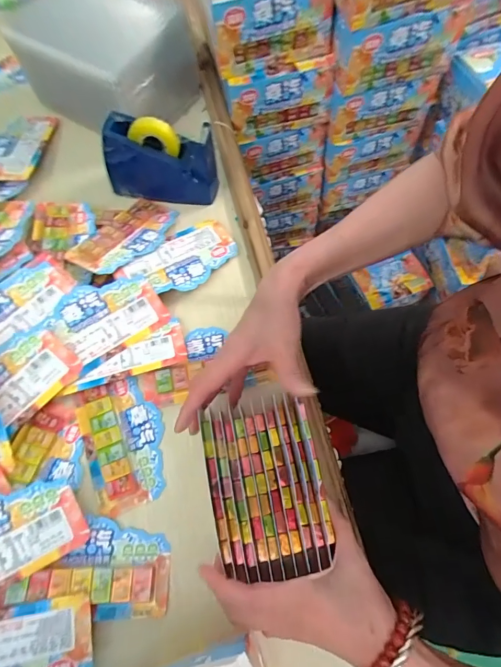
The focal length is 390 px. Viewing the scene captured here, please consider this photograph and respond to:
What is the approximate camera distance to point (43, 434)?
0.381 metres

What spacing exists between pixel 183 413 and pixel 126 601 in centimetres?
16.5

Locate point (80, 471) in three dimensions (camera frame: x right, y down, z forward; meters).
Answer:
(-0.167, 0.136, 0.373)

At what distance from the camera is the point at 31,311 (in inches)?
15.49

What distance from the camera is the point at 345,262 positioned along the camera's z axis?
1.167ft

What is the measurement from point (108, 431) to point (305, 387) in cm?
21.3

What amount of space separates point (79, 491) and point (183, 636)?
6.17 inches

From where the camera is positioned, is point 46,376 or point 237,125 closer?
point 46,376

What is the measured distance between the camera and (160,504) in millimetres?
360

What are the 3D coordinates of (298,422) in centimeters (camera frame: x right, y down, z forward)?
(4.4, 8.2, 35.2)

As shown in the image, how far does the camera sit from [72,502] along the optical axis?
0.344 m

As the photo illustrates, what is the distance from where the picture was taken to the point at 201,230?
19.22 inches

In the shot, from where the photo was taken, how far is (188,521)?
352 mm

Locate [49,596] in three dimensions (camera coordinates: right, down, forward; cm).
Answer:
(-16.7, 21.8, 31.1)

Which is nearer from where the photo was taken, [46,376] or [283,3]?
[46,376]

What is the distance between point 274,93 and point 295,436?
48.1 cm

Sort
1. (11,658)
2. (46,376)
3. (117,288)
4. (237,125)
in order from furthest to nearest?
1. (237,125)
2. (117,288)
3. (46,376)
4. (11,658)

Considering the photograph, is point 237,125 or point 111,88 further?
point 237,125

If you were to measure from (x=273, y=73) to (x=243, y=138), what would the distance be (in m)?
0.093

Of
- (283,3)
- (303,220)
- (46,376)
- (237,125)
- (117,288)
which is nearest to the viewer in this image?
(46,376)

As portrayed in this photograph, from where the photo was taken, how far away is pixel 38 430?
382mm

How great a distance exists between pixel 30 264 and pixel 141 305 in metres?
0.122

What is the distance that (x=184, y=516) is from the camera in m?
0.355
